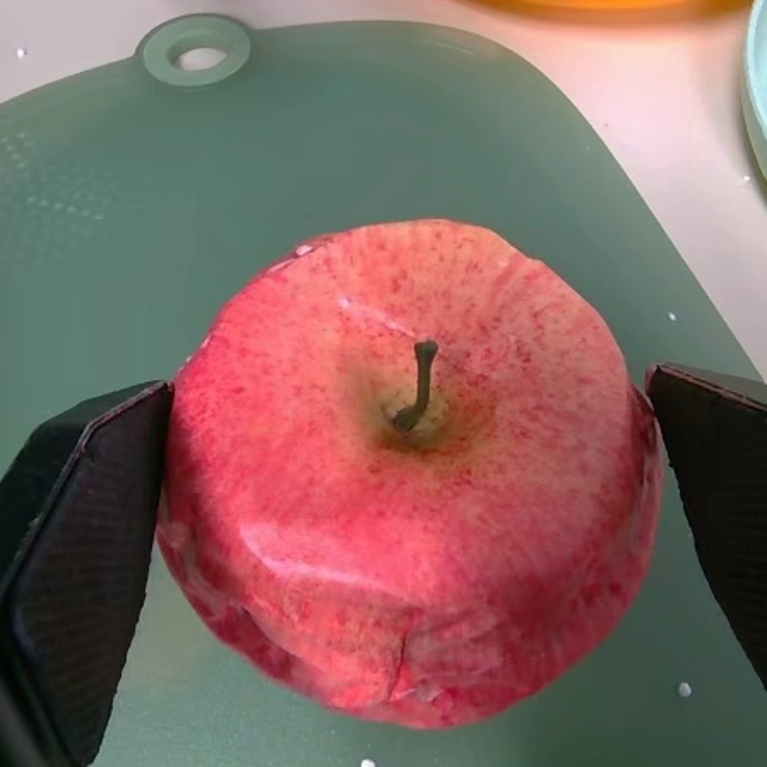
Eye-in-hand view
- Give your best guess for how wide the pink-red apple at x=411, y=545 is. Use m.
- 0.065 m
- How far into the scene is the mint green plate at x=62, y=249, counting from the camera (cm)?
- 17.9 cm
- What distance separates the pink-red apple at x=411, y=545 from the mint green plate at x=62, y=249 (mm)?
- 140 mm
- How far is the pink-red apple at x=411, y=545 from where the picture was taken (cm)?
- 7.7 cm
